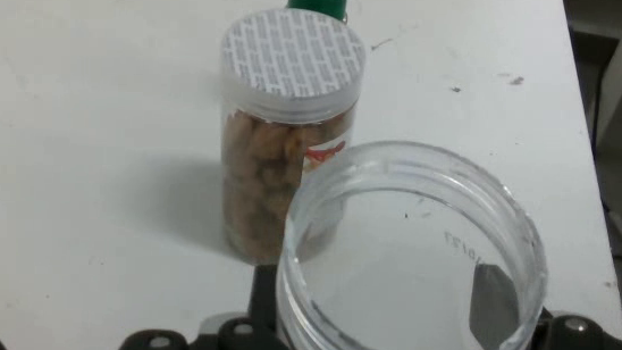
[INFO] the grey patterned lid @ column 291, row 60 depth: 300 millimetres.
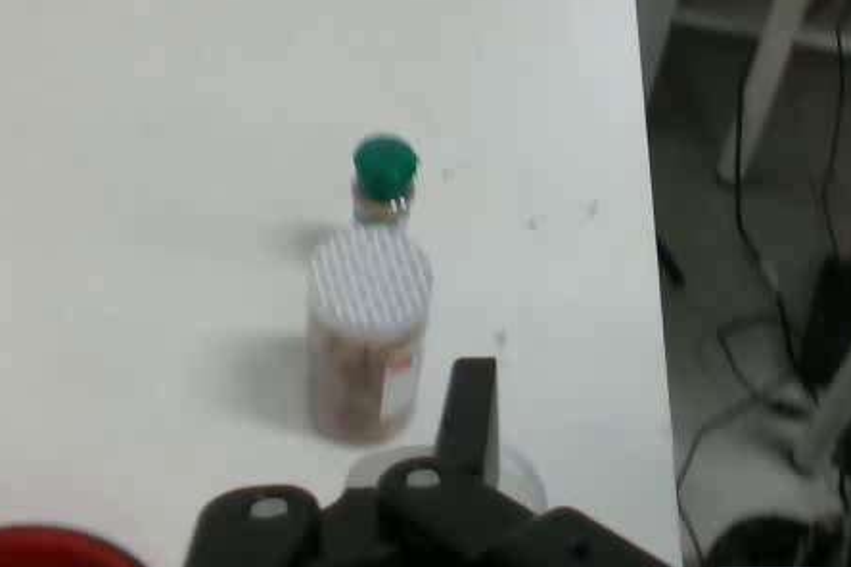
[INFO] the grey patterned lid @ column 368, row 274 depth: 596 millimetres.
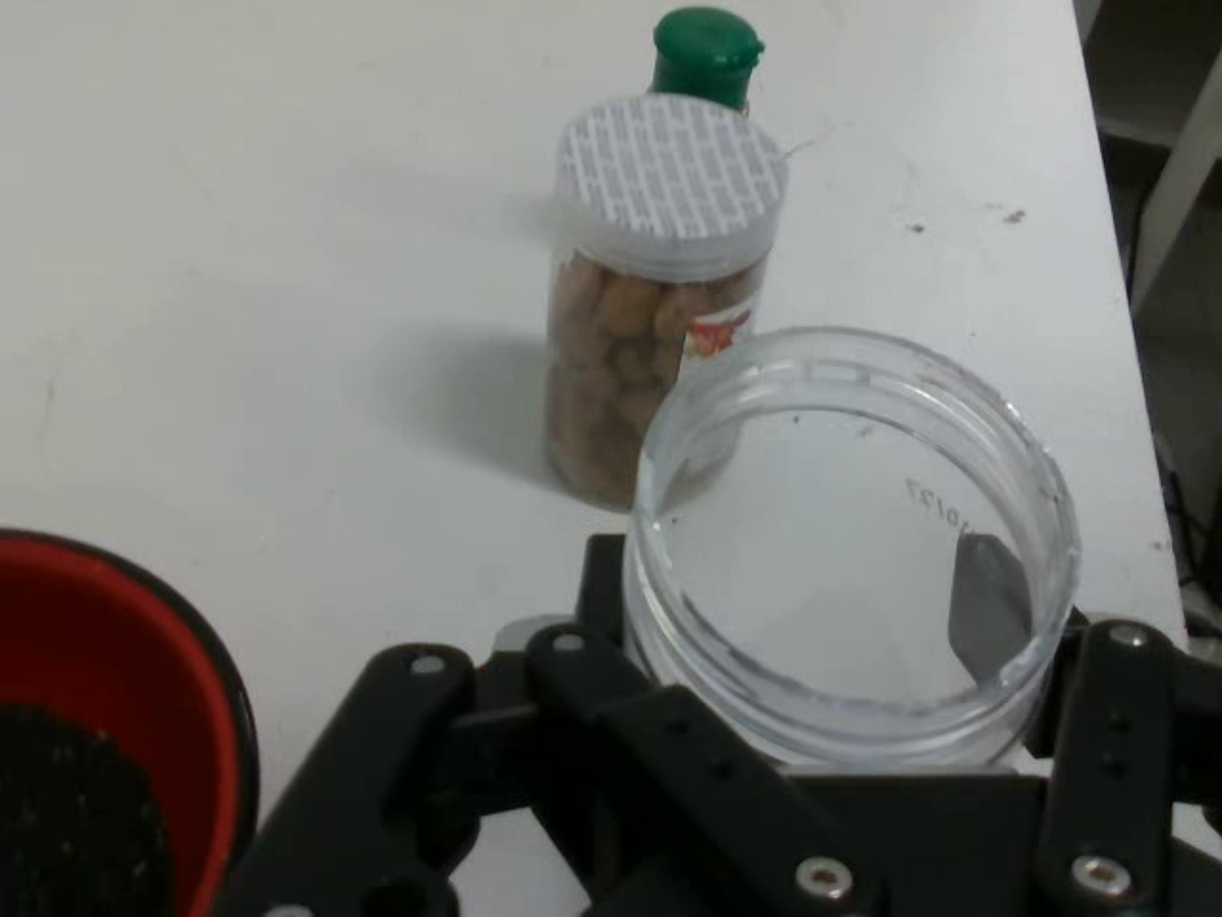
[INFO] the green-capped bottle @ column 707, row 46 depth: 394 millimetres.
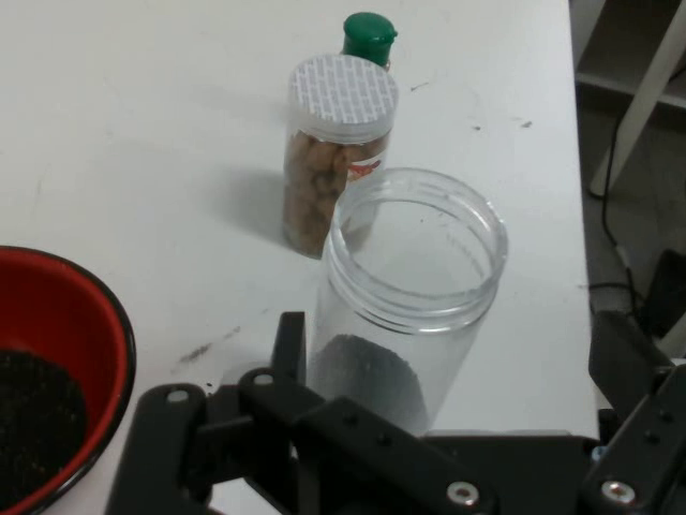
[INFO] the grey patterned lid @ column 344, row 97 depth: 371 millimetres.
